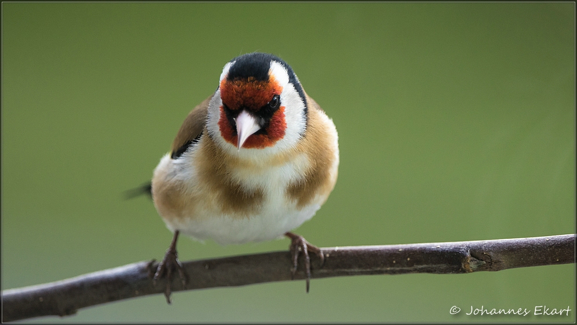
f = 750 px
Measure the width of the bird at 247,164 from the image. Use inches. About 1.9in.
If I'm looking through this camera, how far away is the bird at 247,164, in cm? About 21.8cm.
